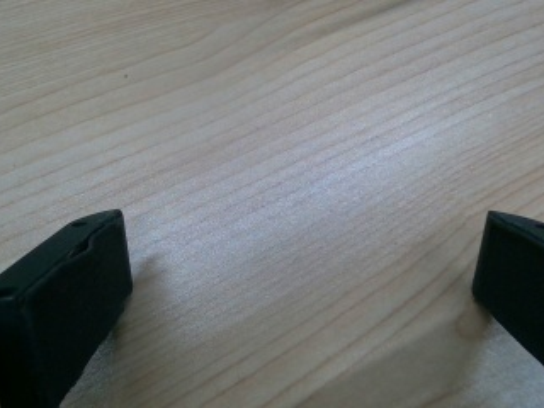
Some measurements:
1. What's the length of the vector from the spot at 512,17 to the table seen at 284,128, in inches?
4.2 inches or so.
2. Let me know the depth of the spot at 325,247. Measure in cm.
Depth: 10.2 centimetres.
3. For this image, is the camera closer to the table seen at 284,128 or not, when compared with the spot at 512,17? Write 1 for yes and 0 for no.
1
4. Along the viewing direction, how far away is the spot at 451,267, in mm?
Close to 101 millimetres.
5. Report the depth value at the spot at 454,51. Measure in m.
About 0.138 metres.
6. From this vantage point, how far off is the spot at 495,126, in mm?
It's 123 millimetres away.
